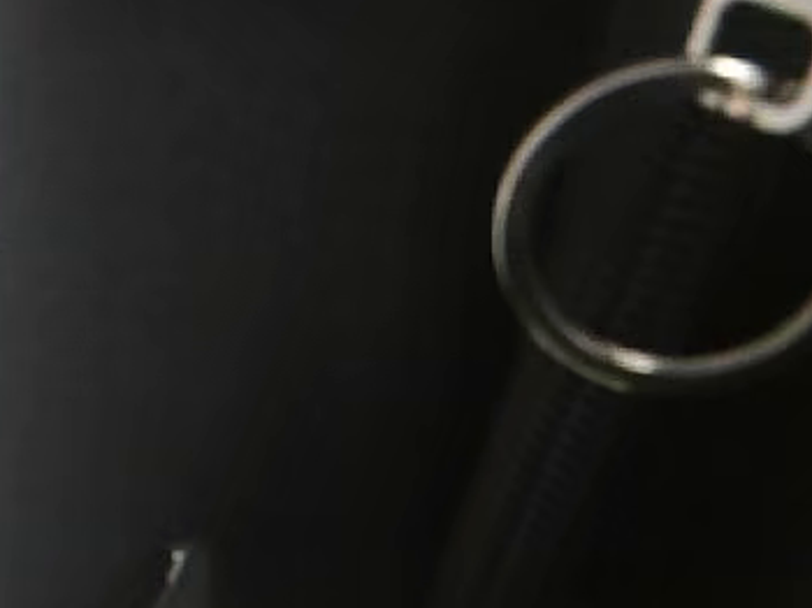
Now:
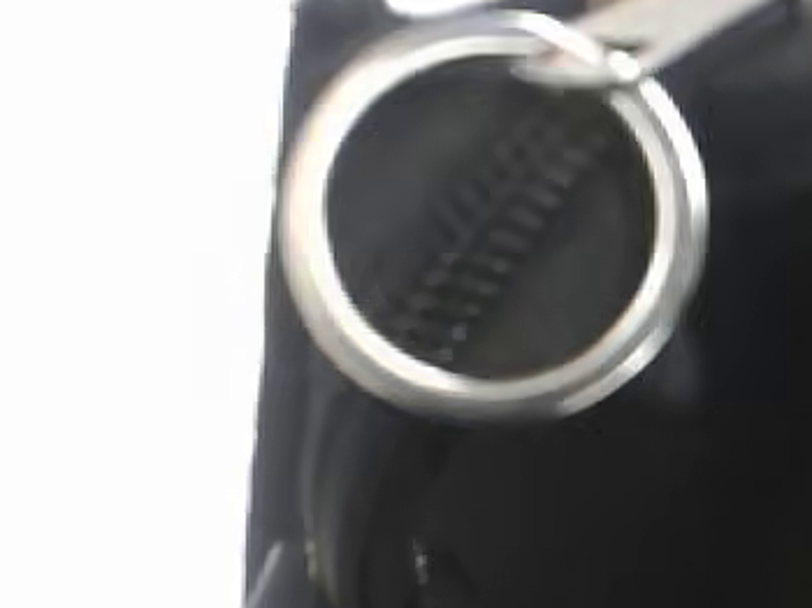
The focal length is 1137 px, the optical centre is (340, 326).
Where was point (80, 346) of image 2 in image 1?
out of view
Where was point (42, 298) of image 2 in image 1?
out of view
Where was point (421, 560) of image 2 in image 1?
on the gripper
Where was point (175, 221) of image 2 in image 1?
out of view
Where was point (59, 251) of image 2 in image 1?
out of view
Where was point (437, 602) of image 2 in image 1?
on the gripper
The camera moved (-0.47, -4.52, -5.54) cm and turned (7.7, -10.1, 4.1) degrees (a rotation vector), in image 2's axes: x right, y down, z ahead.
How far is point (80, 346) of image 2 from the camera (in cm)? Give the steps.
In image 1: out of view, so can't triangulate
Depth by eye ≈ 39.7 cm
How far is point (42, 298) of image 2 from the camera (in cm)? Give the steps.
In image 1: out of view, so can't triangulate
Depth by eye ≈ 42.2 cm
